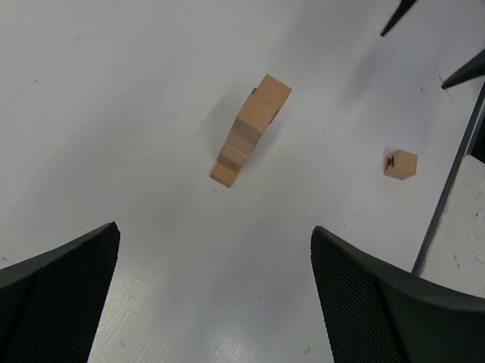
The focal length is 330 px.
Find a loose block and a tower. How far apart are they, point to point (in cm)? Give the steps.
Loose block: at (402, 164), depth ≈ 45.2 cm
Tower: at (249, 132), depth ≈ 32.0 cm
Difference in the image plane ≈ 21.9 cm
Depth difference = 45.2 - 32.0 = 13.2 cm
Distance = √(difference in the image plane² + depth difference²) = √(21.9² + 13.2²) = 25.6 cm
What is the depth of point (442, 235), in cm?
46.1
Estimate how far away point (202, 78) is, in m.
0.467
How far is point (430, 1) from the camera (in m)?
0.588
